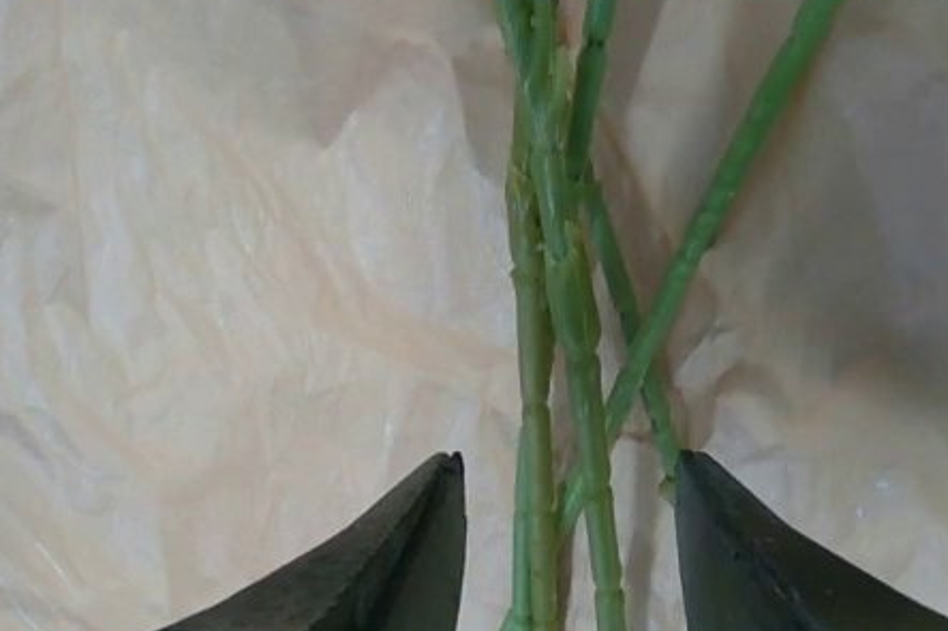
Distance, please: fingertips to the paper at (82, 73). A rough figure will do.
Approximately 19 centimetres
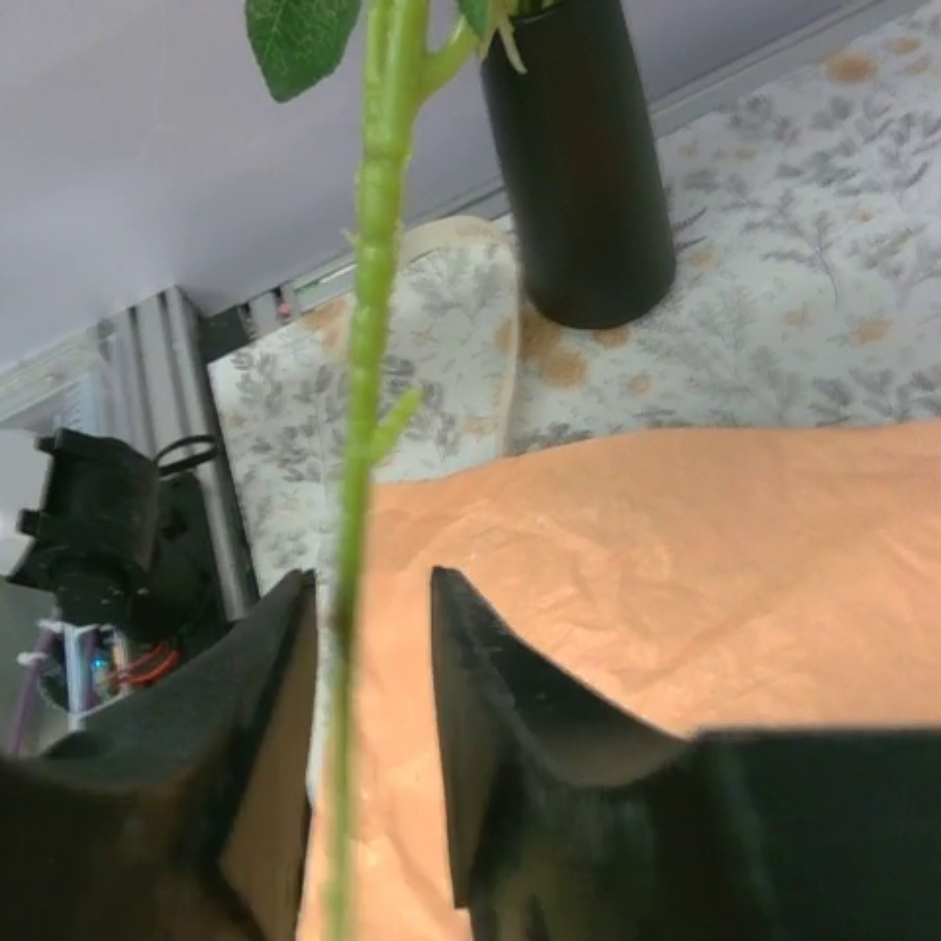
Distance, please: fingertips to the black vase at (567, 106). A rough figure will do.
Approximately 35 centimetres
